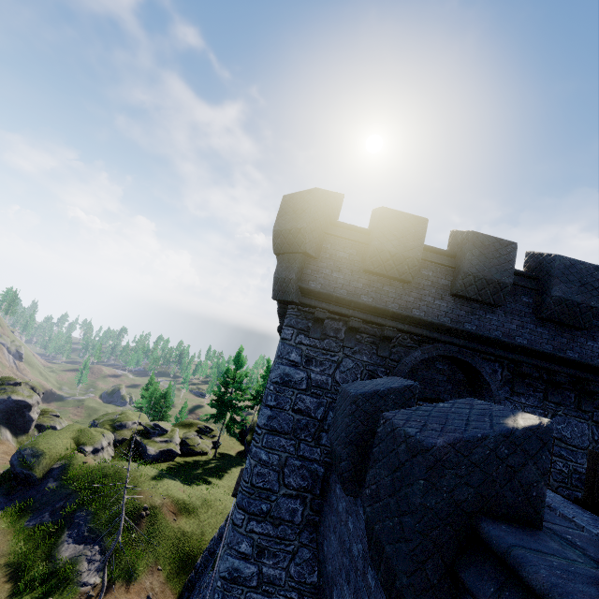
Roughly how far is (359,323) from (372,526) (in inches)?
208

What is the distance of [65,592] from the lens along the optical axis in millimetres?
13914

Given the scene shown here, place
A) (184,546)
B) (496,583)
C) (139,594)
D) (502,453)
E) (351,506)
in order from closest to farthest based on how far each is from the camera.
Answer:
1. (496,583)
2. (502,453)
3. (351,506)
4. (139,594)
5. (184,546)

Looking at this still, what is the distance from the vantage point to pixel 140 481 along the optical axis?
20500 mm

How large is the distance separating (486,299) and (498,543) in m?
7.02

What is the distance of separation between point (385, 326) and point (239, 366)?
28.7 metres

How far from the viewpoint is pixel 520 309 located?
8.49m

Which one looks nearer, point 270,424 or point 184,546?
point 270,424

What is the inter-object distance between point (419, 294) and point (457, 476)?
20.3ft

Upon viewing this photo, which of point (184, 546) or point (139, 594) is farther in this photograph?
point (184, 546)

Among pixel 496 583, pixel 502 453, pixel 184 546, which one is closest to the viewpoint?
pixel 496 583

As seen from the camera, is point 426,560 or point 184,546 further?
point 184,546

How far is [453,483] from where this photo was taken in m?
2.78

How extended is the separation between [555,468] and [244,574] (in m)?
8.84

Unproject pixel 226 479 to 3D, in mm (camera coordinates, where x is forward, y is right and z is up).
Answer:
(27641, -6781, -16628)

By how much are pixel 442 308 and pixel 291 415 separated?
5.12 m

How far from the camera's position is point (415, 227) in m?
8.14

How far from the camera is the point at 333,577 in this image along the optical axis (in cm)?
568

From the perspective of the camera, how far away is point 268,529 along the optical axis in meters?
7.75

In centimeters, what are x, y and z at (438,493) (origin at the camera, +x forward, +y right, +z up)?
(276, 128, -179)

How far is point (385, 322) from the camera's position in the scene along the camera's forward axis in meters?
8.30

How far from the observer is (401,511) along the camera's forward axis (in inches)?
115

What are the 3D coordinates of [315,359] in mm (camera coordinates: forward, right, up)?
(8461, 463, -1705)
